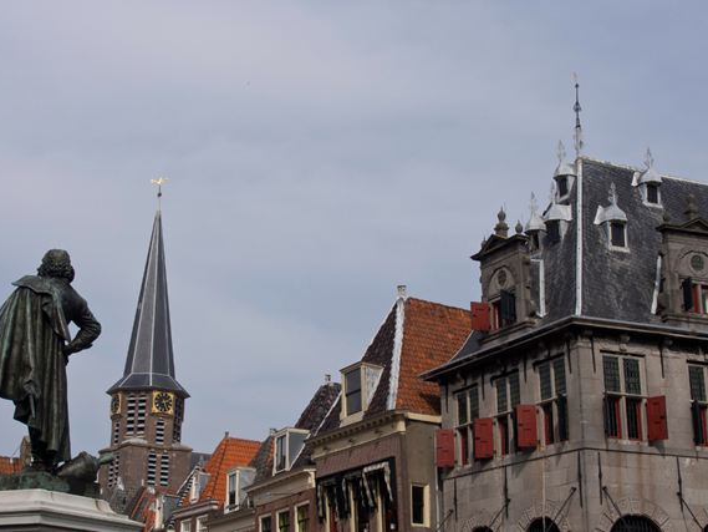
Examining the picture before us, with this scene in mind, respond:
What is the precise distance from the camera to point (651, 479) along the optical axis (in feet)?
74.9

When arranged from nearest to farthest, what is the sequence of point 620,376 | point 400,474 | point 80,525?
point 80,525, point 620,376, point 400,474

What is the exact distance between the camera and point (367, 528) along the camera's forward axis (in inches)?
1161

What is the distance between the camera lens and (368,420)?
29.8 metres

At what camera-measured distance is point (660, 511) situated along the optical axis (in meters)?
22.7

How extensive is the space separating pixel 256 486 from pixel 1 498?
1126 inches

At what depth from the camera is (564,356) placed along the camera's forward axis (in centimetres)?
2388

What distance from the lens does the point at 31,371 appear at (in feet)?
30.7

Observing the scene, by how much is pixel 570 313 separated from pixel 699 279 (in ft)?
12.5

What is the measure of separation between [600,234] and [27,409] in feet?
66.1

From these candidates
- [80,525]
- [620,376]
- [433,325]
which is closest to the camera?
[80,525]

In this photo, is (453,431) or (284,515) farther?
(284,515)

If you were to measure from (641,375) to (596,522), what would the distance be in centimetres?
392

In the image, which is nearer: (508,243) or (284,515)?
(508,243)

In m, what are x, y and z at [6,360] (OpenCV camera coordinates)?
(-3.42, 0.93, 9.39)

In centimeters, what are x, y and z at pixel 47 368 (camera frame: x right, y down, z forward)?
(-307, 102, 958)

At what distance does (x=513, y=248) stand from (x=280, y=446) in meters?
13.7

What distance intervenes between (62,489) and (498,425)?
18190 mm

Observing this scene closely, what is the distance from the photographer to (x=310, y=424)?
36.7 m

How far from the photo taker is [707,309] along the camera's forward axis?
82.3ft

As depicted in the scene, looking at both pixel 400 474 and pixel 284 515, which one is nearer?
pixel 400 474

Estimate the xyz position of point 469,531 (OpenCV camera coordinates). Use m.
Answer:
(3.18, 7.28, 26.23)

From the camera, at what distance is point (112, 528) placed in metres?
9.02
